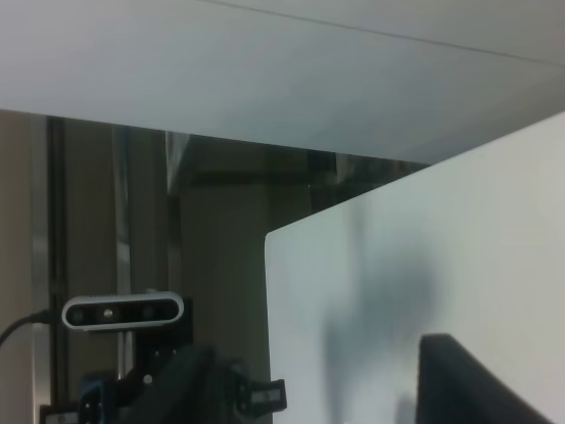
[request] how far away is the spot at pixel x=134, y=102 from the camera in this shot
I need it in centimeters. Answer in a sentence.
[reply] The estimated depth of the spot at pixel x=134, y=102 from the camera is 66 centimeters.
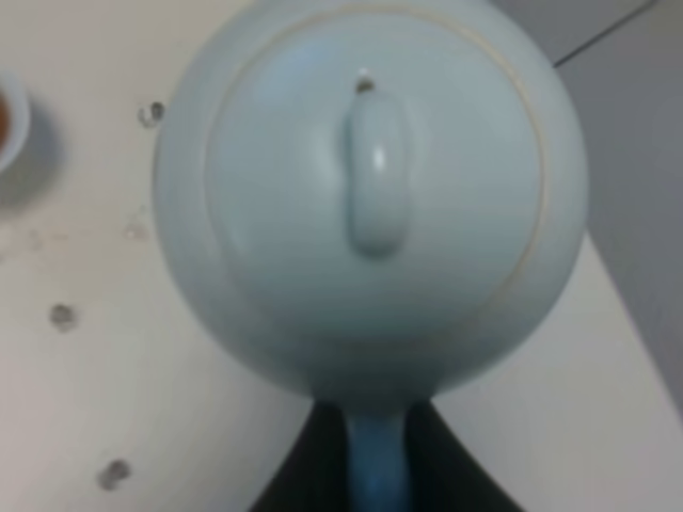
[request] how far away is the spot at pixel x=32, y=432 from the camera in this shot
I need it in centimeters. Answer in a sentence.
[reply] The estimated depth of the spot at pixel x=32, y=432 from the camera is 25 centimeters.
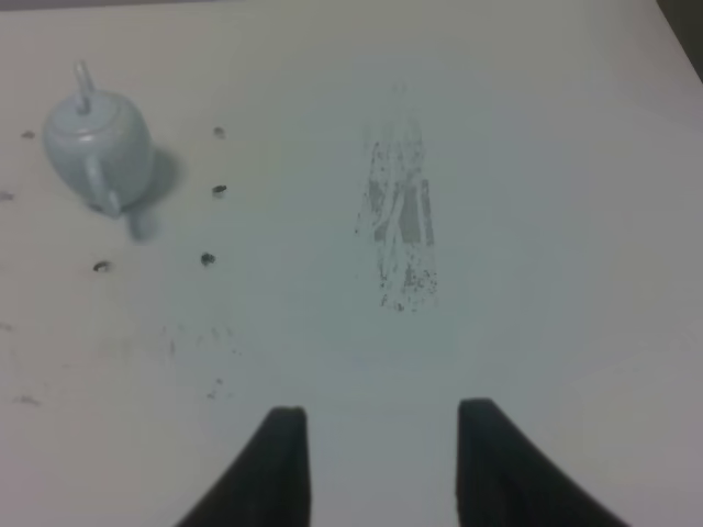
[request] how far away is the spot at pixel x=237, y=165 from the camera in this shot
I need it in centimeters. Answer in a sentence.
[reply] The estimated depth of the spot at pixel x=237, y=165 from the camera is 52 centimeters.
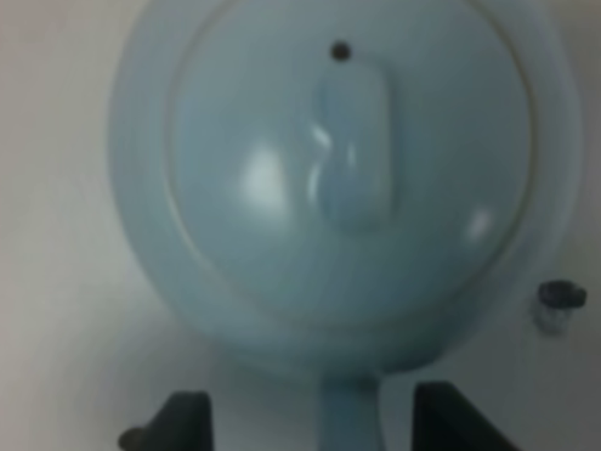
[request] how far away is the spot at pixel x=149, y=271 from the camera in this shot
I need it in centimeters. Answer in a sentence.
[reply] The estimated depth of the spot at pixel x=149, y=271 from the camera is 16 centimeters.
